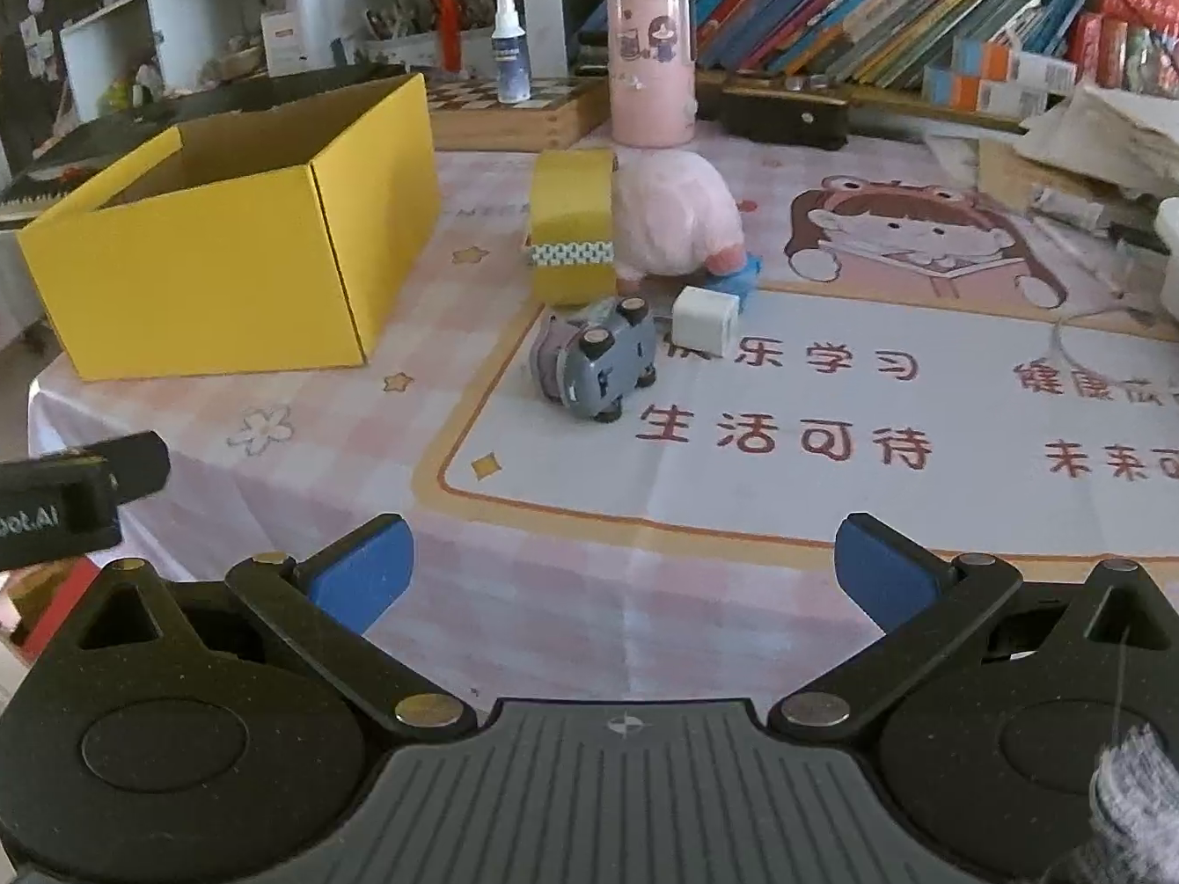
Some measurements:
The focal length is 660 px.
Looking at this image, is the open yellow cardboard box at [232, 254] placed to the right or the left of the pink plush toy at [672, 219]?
left
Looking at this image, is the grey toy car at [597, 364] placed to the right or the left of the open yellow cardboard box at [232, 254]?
right
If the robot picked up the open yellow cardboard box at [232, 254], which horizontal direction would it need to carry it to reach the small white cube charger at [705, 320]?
right
